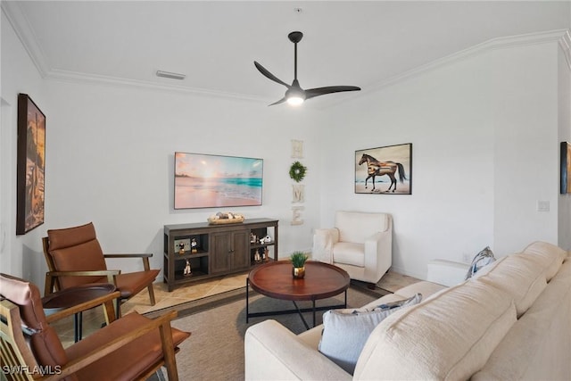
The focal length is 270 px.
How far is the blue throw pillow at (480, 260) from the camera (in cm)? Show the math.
Edge pixels: (465, 278), (495, 257)
Real size ~ 25.9 cm
Apparent size = sqrt((495 - 465)**2 + (278 - 257)**2) = 37 px
Distance = focal length * real size / apparent size = 270 * 25.9 / 37 = 189.0 cm
